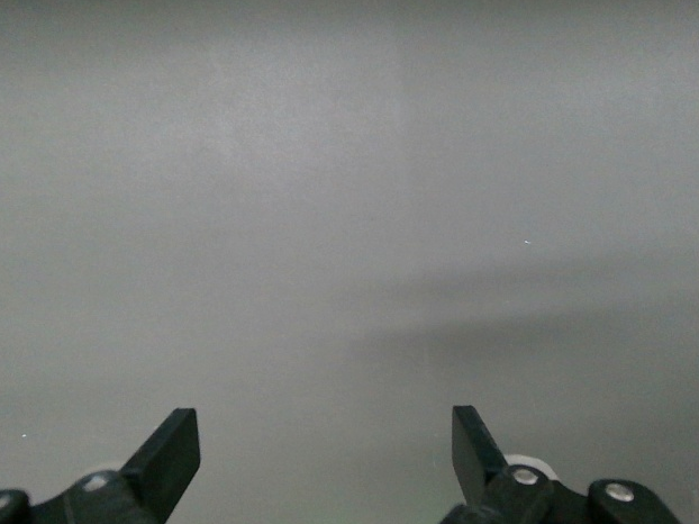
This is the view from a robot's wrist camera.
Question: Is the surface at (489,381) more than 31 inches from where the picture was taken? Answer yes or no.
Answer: no

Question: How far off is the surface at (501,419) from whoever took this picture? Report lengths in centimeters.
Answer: 57.5 centimeters

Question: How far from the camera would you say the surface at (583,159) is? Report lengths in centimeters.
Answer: 51.3 centimeters

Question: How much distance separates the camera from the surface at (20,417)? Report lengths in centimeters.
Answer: 59.8 centimeters

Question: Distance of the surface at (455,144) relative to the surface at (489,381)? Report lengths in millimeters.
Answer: 306 millimeters

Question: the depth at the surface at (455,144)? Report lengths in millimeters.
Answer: 516 millimeters

